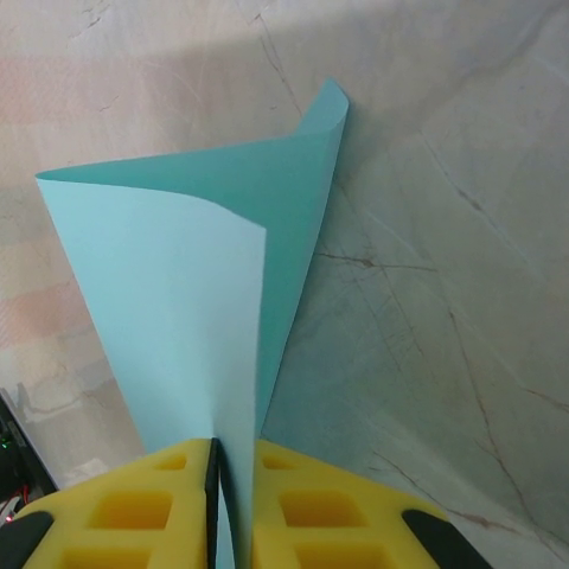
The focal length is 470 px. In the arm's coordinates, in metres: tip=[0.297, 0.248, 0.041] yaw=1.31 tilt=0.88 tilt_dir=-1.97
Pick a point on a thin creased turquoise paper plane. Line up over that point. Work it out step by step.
Thin creased turquoise paper plane: pixel (190, 245)
Spot straight below the gripper: (330, 399)
Error right in the picture ≈ -0.011 m
Error up in the picture ≈ 0.043 m
Picture right, in the arm's axes = (cos(yaw), sin(yaw)) = (cos(1.31), sin(1.31)) = (0.258, 0.966)
Picture up, in the arm's axes = (-sin(yaw), cos(yaw)) = (-0.966, 0.258)
Move = error right × picture right + error up × picture up = -0.011 × (0.258, 0.966) + 0.043 × (-0.966, 0.258) = (-0.044, 0.000) m
New position = tip + move = (0.297, 0.248) + (-0.044, 0.000) = (0.253, 0.248) m
Length of the move = √((-0.044)² + 0.000²) = 0.044 m
Already lined up (within 0.02 m)? 0.044 ≥ 0.02, so no
